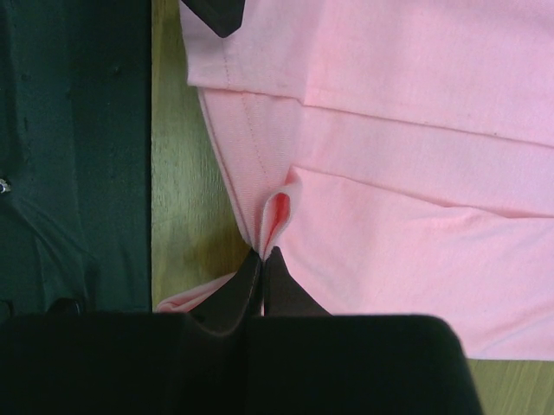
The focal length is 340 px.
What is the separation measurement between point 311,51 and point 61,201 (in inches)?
6.32

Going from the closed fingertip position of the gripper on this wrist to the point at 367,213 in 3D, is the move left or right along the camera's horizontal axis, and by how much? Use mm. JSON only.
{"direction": "right", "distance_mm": 61}

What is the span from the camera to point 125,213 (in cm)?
19.8

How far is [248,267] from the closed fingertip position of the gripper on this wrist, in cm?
3.3

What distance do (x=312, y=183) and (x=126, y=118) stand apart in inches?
4.28

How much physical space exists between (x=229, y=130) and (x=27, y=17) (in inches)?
4.60

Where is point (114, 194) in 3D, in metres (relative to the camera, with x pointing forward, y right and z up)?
(0.194, -0.093, 0.009)

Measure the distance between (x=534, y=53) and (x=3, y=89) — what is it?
0.288 metres

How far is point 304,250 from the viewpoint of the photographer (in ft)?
0.714

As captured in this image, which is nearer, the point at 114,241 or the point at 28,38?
the point at 28,38

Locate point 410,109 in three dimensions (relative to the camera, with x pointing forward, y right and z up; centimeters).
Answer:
(19.7, 7.6, 5.8)

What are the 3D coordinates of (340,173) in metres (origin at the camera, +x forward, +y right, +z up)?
(0.205, 0.037, 0.022)

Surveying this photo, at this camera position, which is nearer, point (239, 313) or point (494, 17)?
point (239, 313)

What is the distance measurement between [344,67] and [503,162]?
12.0 centimetres

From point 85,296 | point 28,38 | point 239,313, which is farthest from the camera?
point 85,296

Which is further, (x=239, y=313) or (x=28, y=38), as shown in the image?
(x=28, y=38)

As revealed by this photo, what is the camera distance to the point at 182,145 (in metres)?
0.189

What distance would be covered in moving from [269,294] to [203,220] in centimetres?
12.0

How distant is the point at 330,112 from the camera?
193 millimetres

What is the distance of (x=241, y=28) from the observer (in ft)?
0.522

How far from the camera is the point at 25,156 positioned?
0.596 ft

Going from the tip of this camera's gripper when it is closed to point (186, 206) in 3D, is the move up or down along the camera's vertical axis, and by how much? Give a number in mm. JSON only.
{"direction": "up", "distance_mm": 21}

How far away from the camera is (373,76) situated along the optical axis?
189 mm

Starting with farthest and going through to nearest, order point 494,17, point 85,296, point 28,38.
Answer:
1. point 85,296
2. point 494,17
3. point 28,38

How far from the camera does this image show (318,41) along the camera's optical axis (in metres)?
0.180

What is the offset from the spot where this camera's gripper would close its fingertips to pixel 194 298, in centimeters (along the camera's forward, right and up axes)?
(5.4, -4.5, -3.3)

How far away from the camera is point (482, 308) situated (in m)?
0.248
